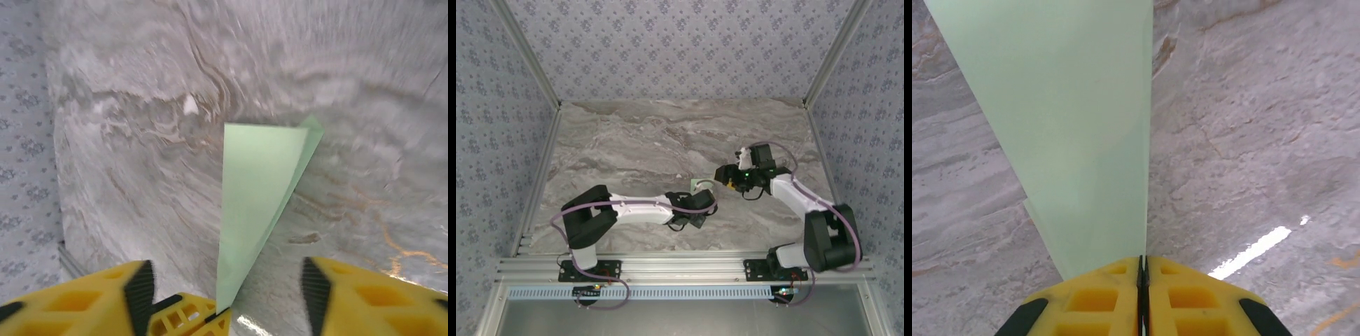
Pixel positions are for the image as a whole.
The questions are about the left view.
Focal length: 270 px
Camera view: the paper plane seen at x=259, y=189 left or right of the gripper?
right

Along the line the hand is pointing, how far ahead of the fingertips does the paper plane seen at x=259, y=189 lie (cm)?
10

